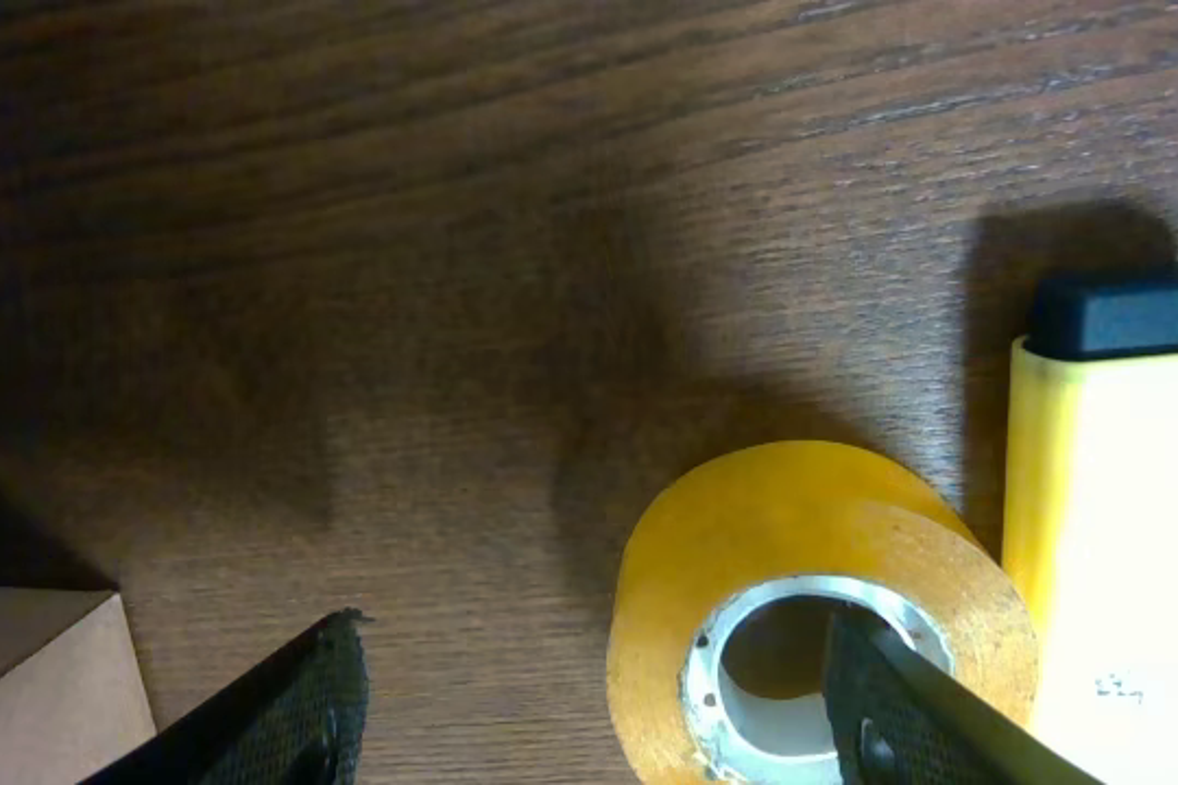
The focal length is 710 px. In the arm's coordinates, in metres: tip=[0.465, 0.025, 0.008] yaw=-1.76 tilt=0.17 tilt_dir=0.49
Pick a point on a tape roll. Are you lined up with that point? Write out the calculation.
Tape roll: pixel (797, 520)
Where the gripper would land: (598, 649)
Gap right in the picture ≈ 0.025 m
Gap up in the picture ≈ 0.020 m
Picture right, in the arm's axes = (cos(yaw), sin(yaw)) = (cos(-1.76), sin(-1.76)) = (-0.188, -0.982)
Picture up, in the arm's axes = (-sin(yaw), cos(yaw)) = (0.982, -0.188)
Move = gap right * picture right + gap up * picture up = 0.025 * (-0.188, -0.982) + 0.020 * (0.982, -0.188) = (0.015, -0.028) m
Goal = tip + move = (0.465, 0.025) + (0.015, -0.028) = (0.480, -0.003) m
Length of the move = sqrt(0.015^2 + (-0.028)^2) = 0.032 m
Lined up (within 0.02 m)? 0.032 >= 0.02, so no
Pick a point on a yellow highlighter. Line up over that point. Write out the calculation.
Yellow highlighter: pixel (1146, 356)
Where the gripper would land: (598, 649)
Gap right in the picture ≈ 0.062 m
Gap up in the picture ≈ 0.041 m
Picture right, in the arm's axes = (cos(yaw), sin(yaw)) = (cos(-1.76), sin(-1.76)) = (-0.188, -0.982)
Picture up, in the arm's axes = (-sin(yaw), cos(yaw)) = (0.982, -0.188)
Move = gap right * picture right + gap up * picture up = 0.062 * (-0.188, -0.982) + 0.041 * (0.982, -0.188) = (0.029, -0.069) m
Goal = tip + move = (0.465, 0.025) + (0.029, -0.069) = (0.494, -0.044) m
Length of the move = sqrt(0.029^2 + (-0.069)^2) = 0.075 m
Already lined up (within 0.02 m)? 0.075 >= 0.02, so no
